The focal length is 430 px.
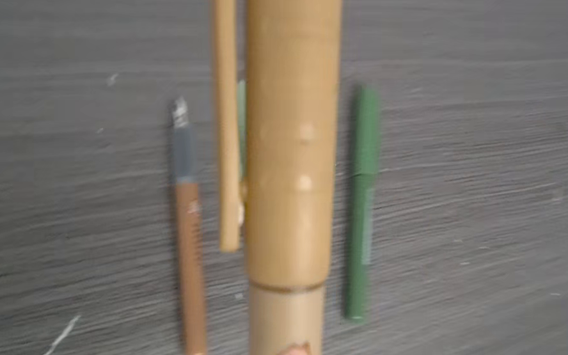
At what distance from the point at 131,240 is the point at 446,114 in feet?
0.76

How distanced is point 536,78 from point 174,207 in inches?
12.52

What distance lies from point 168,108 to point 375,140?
12.3 cm

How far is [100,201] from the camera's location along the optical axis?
206 millimetres

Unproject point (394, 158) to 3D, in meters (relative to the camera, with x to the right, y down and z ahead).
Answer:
(0.072, -0.009, 0.285)

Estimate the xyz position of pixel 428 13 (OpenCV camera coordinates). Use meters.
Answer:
(0.110, -0.113, 0.348)

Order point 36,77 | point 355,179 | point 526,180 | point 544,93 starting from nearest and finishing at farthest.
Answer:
point 36,77 → point 355,179 → point 526,180 → point 544,93

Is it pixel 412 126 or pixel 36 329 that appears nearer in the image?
pixel 36 329

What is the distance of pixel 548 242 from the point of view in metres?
0.31

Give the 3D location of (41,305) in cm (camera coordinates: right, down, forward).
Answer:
(-10.7, 5.3, 18.1)

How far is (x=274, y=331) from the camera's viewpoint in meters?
0.06

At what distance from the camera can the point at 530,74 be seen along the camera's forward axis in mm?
372

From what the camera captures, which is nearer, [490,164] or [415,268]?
[415,268]

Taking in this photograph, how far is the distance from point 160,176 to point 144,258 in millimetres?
41

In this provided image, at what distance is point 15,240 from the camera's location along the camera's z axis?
0.611ft

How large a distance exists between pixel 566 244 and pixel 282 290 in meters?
0.33

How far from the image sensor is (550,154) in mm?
346

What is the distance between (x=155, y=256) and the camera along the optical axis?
0.21 m

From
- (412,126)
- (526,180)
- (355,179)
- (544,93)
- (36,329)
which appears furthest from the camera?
(544,93)

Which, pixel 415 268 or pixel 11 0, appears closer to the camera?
pixel 11 0

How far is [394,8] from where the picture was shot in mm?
335

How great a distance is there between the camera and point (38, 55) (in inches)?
8.72

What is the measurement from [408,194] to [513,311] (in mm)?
101
